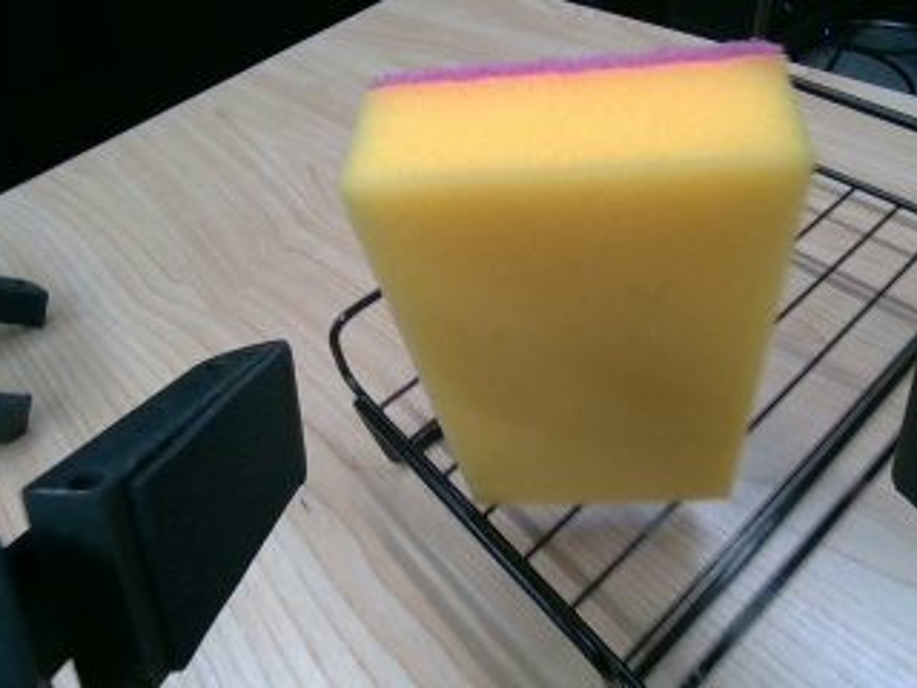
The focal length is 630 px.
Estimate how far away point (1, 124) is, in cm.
47.2
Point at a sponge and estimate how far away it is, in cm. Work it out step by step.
Location: (586, 273)
Edge pixels: (388, 301), (785, 266)
Span in pixels = √((785 − 388)² + (301 − 266)²) = 399 px
Actual span ≈ 6.7 cm
Distance from the camera = focal length × actual span / span in pixels = 630 × 6.7 / 399 = 10.6 cm
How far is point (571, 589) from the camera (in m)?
0.191
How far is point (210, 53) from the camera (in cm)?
54.1
